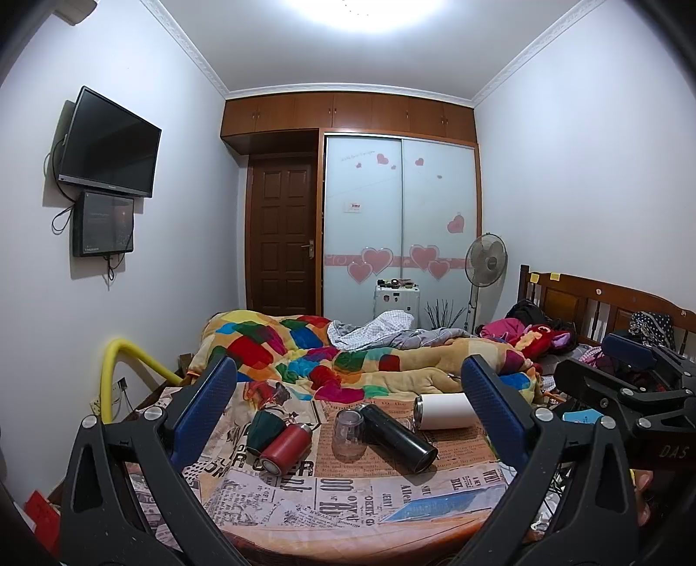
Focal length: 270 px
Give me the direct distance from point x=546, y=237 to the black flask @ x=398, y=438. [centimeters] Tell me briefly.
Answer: Close to 161.7 cm.
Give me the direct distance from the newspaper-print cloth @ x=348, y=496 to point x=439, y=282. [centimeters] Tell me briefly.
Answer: Close to 223.1 cm.
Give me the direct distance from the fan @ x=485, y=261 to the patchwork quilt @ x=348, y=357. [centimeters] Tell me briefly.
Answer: Close to 138.7 cm.
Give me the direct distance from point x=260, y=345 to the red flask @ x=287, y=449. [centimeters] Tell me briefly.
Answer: Close to 60.3 cm.
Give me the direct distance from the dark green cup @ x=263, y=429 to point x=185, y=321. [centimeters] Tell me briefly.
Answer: Close to 171.9 cm.
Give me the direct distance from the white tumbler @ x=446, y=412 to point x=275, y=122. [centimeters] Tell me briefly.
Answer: Close to 255.7 cm.
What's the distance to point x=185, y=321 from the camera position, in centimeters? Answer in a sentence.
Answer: Its depth is about 177.6 cm.
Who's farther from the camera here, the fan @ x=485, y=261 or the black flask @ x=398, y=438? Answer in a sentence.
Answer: The more distant is the fan.
